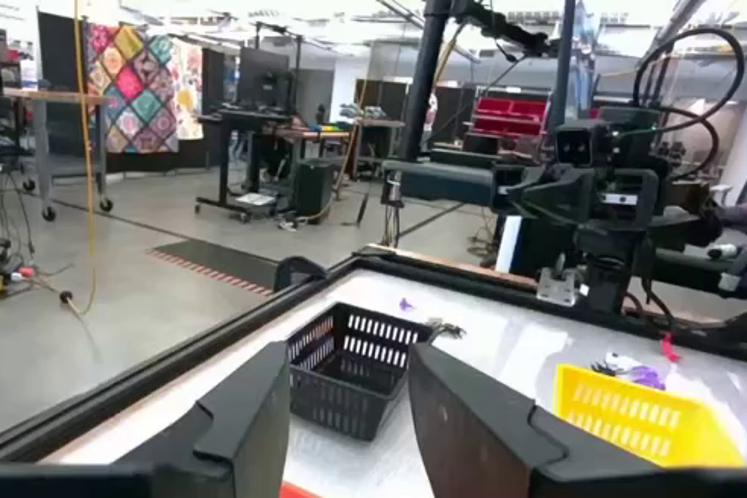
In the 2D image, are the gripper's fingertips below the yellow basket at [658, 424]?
no
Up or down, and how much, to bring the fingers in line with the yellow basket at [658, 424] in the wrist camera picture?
down 191 mm
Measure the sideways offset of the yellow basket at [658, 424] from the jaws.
right 275 mm
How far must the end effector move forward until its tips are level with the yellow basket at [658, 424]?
236 mm
